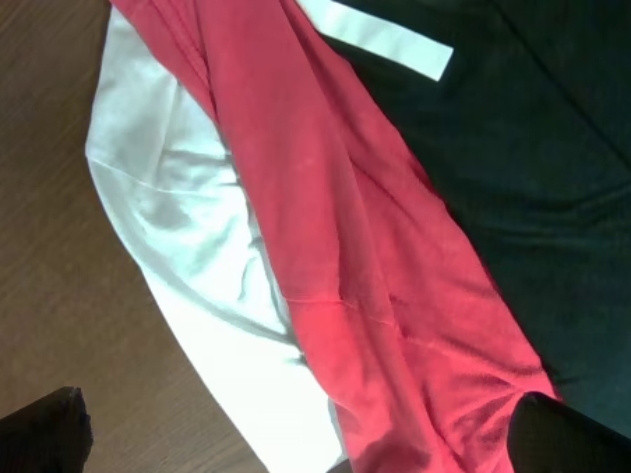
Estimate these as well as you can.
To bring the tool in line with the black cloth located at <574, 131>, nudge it right.
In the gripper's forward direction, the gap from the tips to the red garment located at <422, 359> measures 111 mm.
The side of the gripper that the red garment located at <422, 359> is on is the right.
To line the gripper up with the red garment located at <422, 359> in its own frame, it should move 61 mm right and 73 mm down.
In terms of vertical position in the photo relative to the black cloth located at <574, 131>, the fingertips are further down.
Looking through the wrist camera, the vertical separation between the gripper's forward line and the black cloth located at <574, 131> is 36 mm up.
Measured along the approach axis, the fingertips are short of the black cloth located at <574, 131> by 130 mm.
